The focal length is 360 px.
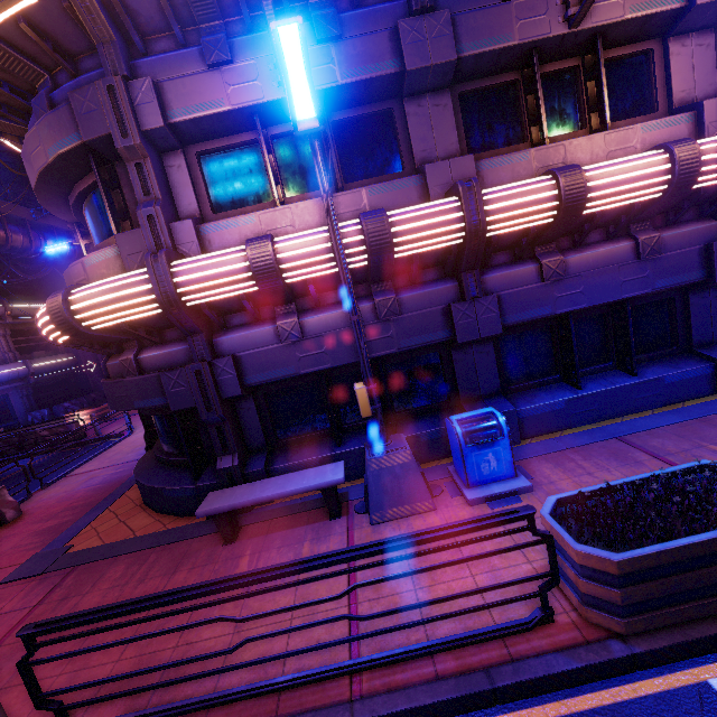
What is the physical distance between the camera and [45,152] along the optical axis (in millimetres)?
6379

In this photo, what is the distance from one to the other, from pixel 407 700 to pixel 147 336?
6.41 m

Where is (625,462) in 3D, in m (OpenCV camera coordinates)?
(4.28, 1.66, 5.74)

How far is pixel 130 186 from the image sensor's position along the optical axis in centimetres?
647

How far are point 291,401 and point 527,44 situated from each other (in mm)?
7785

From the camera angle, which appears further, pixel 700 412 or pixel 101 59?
pixel 700 412

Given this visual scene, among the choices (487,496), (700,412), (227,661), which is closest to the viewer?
(227,661)

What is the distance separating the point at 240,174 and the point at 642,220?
763cm

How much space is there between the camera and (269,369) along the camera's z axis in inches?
266

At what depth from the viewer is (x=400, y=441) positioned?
591 cm

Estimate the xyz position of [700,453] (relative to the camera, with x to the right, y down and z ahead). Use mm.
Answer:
(5277, 1460, 5527)

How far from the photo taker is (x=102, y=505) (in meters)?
8.75

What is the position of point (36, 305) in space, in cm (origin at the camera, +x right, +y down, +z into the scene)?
(-2614, -432, 2909)

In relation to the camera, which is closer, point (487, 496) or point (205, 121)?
point (487, 496)

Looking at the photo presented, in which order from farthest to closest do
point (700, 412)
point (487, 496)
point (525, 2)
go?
point (700, 412) → point (525, 2) → point (487, 496)

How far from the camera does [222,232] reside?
251 inches

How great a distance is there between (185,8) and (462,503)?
29.6ft

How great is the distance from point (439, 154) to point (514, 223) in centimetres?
211

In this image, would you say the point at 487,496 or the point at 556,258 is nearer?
the point at 487,496

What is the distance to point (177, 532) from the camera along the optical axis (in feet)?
22.0

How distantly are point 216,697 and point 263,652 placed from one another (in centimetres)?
56

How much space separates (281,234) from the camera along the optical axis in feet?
21.0

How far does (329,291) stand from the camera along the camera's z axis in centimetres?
675
